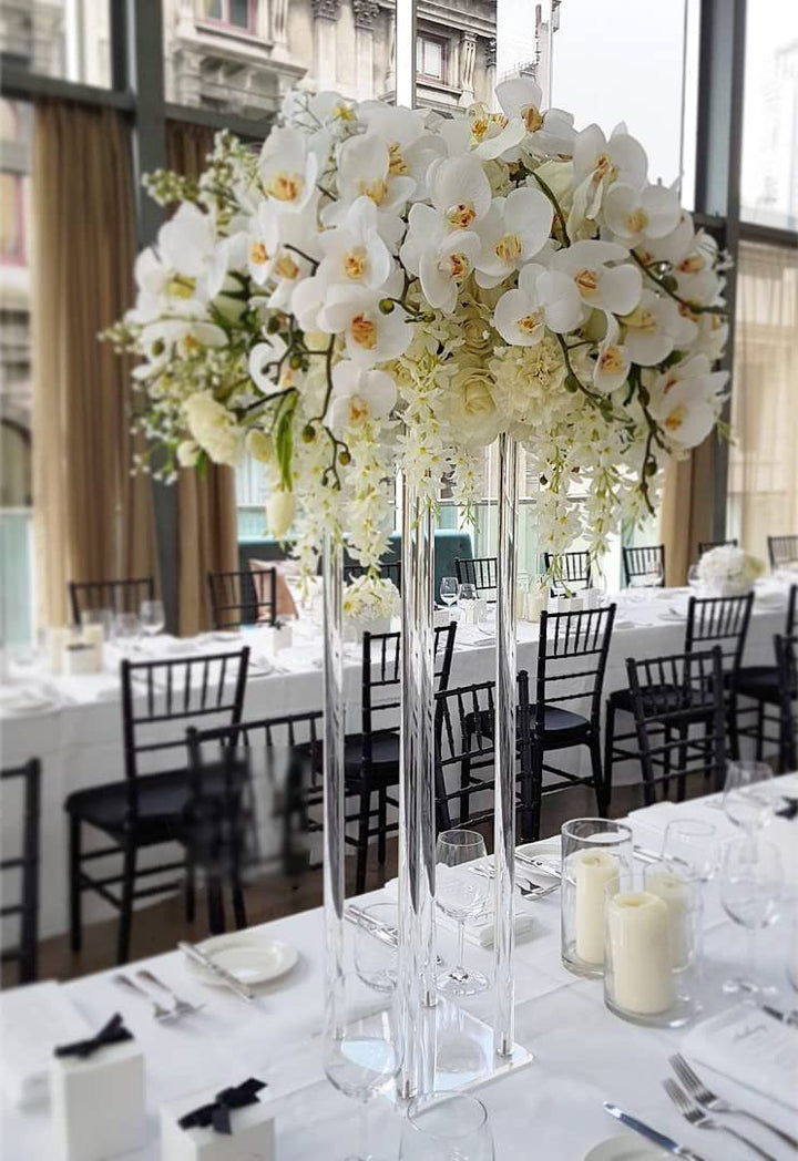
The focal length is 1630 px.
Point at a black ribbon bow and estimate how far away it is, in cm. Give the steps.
Location: (223, 1107)
Edge pixels: (182, 1128), (264, 1084)
Size in the image = √((264 − 182)² + (1128 − 1084)²) = 93 px
True size ≈ 9.6 cm
Depth = focal length × true size / size in the image = 1630 × 9.6 / 93 = 168.3 cm
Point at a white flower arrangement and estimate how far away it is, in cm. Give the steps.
Location: (428, 314)
Edge pixels: (135, 309), (725, 322)
Size in the image = √((725 − 135)² + (322 − 309)²) = 590 px
True size ≈ 60.8 cm
Depth = focal length × true size / size in the image = 1630 × 60.8 / 590 = 168.0 cm
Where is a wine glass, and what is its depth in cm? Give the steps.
Location: (460, 902)
Edge pixels: (459, 829), (462, 995)
Size in the image = √((462 − 459)² + (995 − 829)²) = 166 px
True size ≈ 20.3 cm
Depth = focal length × true size / size in the image = 1630 × 20.3 / 166 = 199.3 cm
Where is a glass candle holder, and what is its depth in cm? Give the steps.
Location: (587, 887)
Edge pixels: (577, 974), (600, 819)
Size in the image = √((600 − 577)² + (974 − 819)²) = 157 px
True size ≈ 19.6 cm
Depth = focal length × true size / size in the image = 1630 × 19.6 / 157 = 203.5 cm
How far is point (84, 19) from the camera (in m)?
1.585
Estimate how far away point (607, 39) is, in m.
2.120
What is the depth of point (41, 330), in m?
1.585
